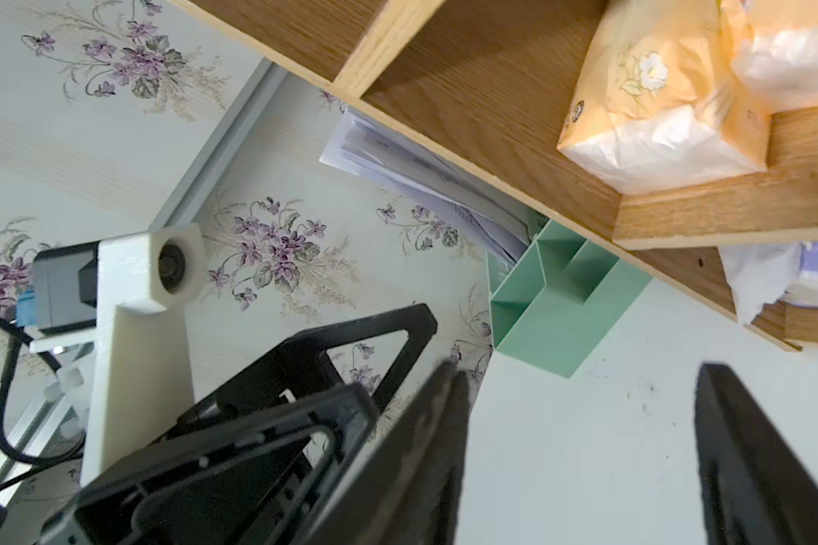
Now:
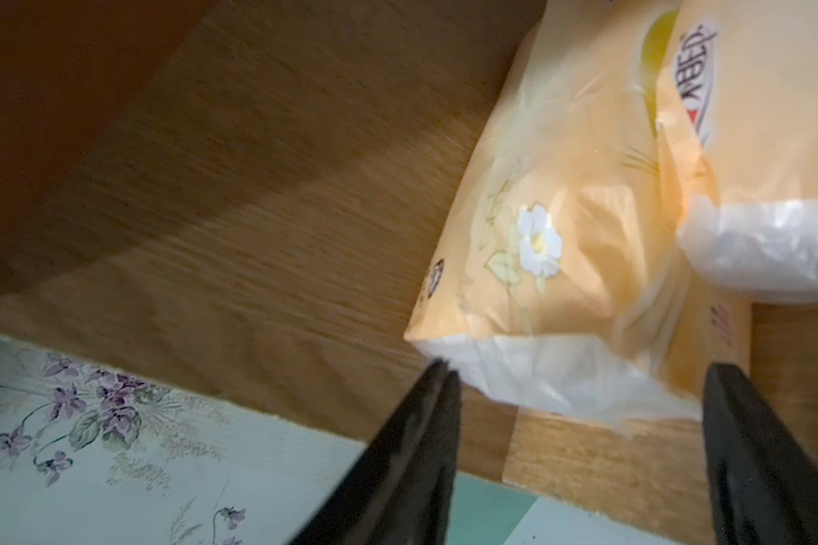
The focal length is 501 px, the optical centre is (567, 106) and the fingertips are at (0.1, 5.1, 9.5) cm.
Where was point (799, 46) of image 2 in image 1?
out of view
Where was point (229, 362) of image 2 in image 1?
[471, 143]
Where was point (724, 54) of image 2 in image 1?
out of view
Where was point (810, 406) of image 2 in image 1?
[799, 157]
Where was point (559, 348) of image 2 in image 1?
[667, 118]
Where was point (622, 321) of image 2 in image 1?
[701, 103]
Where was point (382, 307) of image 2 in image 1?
[543, 130]
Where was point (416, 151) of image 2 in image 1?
[556, 40]
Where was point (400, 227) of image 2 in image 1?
[550, 86]
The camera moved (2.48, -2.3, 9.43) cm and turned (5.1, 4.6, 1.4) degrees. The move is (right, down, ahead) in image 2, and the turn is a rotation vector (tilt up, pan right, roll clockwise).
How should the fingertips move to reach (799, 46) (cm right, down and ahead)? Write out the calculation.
Match in image 1: out of view, so can't triangulate
Depth by eye ≈ 8.3 cm
Right of the camera = (x - centre x) · depth / focal length = (799 - 567) · 8.3 / 501 = 3.8 cm
Down from the camera = (y - centre y) · depth / focal length = (46 - 106) · 8.3 / 501 = -1.0 cm
Offset = (right, down, depth) - fingertips = (3.8, -1.0, 8.3) - (0.1, 5.1, 9.5) = (3.7, -6.1, -1.2) cm
Between the fingers? no
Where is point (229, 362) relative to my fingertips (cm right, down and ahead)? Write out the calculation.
Match in image 1: (471, 143)
Lens distortion: small
Corrected for the turn = (471, 143) rotated by (-5.1, -4.6, -1.4) degrees = (429, 192)
Parallax in x = 429 - 229 = 200 px
Pixels from centre = 429 - 567 = -138 px
Depth = (focal length · move right - pixels from centre · move ahead) / parallax = (501 · 2.48 - (-138) · 9.43) / 200 = (1242.48 - (-1301.34)) / 200 = 2543.82 / 200 = 12.7 cm
Right of the camera ≈ -8.6 cm
Down from the camera ≈ 6.1 cm
Offset = (right, down, depth) - fingertips = (-8.6, 6.1, 12.7) - (0.1, 5.1, 9.5) = (-8.7, 1.0, 3.2) cm
Between the fingers? no
